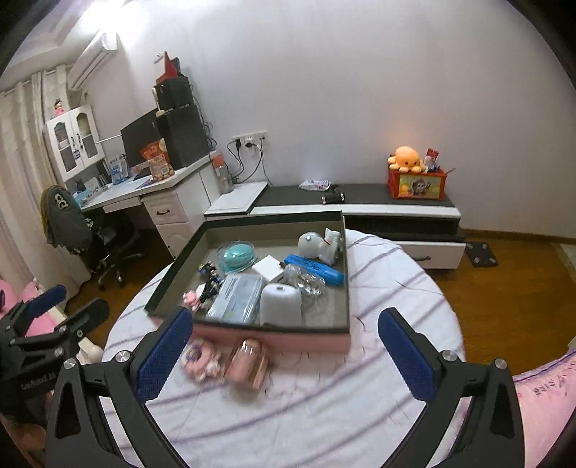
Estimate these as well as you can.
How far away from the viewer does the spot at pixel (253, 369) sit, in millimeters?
About 212 millimeters
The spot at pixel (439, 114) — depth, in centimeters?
About 89.0 centimeters
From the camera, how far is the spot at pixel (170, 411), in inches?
About 7.6 inches
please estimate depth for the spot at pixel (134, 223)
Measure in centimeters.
About 216.4 centimeters
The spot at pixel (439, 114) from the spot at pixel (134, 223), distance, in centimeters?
About 299.8 centimeters
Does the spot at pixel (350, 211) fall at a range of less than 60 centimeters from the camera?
No
